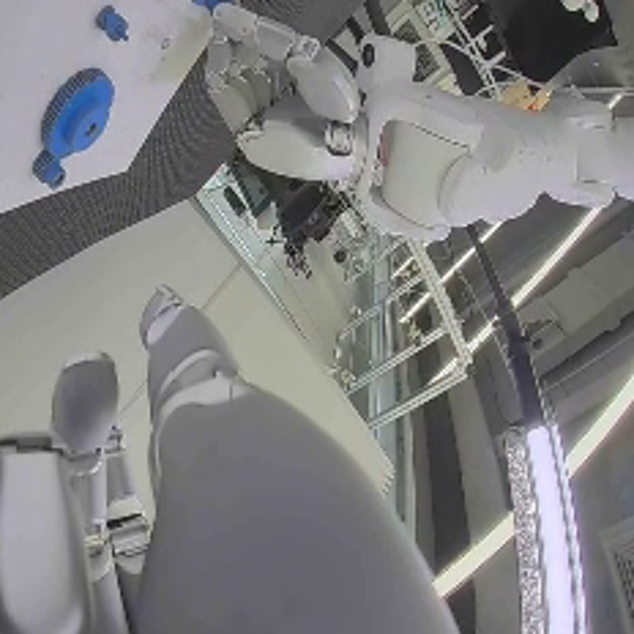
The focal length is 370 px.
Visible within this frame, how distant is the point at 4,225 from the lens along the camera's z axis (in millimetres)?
238

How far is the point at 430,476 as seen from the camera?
2411 mm

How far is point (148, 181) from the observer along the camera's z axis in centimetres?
51.0

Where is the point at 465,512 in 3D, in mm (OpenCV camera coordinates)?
(947, 867, 2061)

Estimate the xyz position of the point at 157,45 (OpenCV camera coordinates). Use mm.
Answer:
(-115, -190, 269)

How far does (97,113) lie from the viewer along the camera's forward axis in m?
0.23

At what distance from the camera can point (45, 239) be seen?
1.076 feet

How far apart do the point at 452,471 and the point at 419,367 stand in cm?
78.8

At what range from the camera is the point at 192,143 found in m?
0.56

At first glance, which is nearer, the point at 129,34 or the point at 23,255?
the point at 129,34

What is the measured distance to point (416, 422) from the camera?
270.1 cm

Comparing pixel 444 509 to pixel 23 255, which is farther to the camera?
pixel 444 509

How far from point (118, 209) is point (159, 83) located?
21.4 cm

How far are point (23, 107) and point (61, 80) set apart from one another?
0.03 m

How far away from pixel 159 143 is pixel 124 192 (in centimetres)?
7.3

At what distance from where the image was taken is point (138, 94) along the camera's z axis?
0.990 ft

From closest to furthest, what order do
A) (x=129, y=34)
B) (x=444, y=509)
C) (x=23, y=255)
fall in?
(x=129, y=34) < (x=23, y=255) < (x=444, y=509)

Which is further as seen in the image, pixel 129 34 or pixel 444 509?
pixel 444 509

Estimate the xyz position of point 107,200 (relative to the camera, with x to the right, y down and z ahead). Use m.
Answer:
(-0.256, -0.134, 0.423)

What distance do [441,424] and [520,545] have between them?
2.19 metres

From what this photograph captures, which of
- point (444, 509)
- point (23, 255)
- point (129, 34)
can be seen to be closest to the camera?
point (129, 34)

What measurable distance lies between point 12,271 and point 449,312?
127.7cm

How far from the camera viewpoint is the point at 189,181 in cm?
71.3
